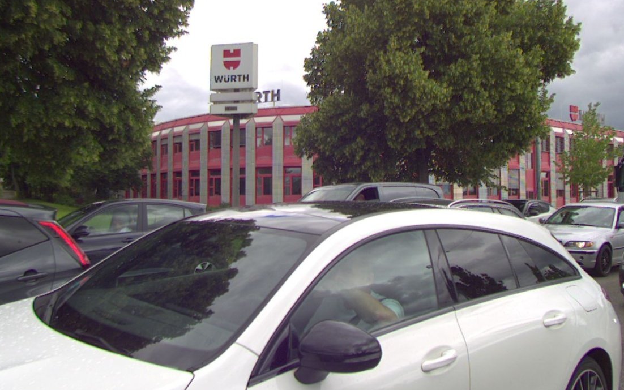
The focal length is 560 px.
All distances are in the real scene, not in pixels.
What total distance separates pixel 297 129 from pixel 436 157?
6.28m

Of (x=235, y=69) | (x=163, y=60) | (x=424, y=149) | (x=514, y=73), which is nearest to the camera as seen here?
(x=163, y=60)

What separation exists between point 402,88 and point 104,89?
324 inches

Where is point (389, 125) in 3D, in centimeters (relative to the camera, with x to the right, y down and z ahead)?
(233, -203, 1707)

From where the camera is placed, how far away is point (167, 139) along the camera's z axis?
148 feet

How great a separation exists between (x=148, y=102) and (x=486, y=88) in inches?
417

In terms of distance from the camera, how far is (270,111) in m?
40.1

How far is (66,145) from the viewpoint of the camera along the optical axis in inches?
478

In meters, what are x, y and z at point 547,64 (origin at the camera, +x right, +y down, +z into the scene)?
(7.76, -4.16, 19.05)

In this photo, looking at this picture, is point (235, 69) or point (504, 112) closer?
point (504, 112)

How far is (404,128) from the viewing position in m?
16.7

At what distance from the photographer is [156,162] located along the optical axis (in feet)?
155

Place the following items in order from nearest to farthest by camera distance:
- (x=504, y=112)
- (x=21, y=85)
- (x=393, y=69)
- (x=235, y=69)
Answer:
(x=21, y=85) < (x=393, y=69) < (x=504, y=112) < (x=235, y=69)

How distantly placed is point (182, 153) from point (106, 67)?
112ft

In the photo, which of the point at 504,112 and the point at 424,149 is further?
the point at 424,149

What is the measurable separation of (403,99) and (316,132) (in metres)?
3.76

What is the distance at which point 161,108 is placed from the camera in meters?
12.3

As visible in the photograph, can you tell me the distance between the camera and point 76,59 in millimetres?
11800

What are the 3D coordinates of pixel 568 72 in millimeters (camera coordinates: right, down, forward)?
(8373, -3860, 18921)

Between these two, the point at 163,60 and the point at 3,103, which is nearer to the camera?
the point at 3,103

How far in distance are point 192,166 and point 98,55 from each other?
3302cm

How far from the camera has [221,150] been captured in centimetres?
4144

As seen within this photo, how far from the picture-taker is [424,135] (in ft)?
57.1
